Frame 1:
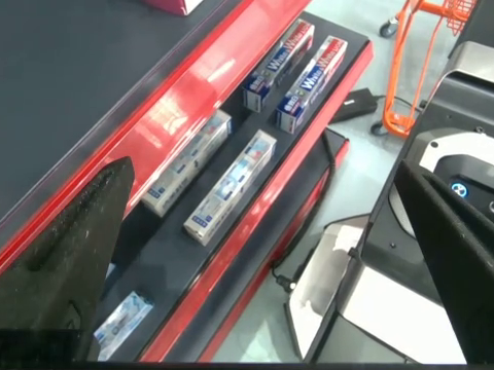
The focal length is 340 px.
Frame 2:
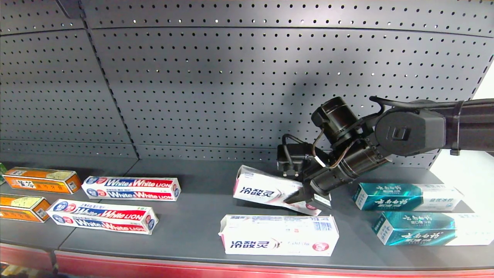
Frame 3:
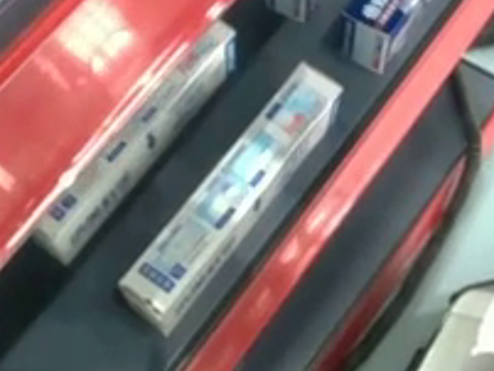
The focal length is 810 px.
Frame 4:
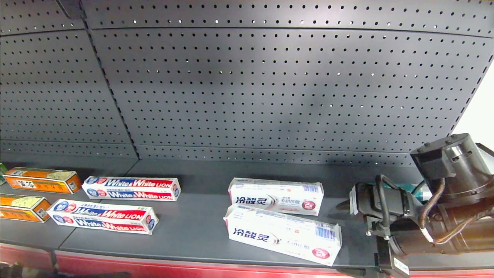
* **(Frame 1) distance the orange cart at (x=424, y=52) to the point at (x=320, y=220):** 85.7 centimetres.
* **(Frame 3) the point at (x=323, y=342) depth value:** 98.8 centimetres.
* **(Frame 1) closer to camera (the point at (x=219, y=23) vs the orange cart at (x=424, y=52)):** The point at (x=219, y=23).
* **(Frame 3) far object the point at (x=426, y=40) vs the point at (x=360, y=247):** The point at (x=360, y=247).
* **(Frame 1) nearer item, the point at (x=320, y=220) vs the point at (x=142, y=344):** The point at (x=142, y=344).
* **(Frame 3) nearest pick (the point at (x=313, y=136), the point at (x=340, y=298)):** The point at (x=313, y=136).
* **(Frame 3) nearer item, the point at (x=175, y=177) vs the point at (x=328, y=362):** The point at (x=175, y=177).
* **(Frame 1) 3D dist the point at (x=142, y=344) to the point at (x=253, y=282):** 49.0 centimetres.
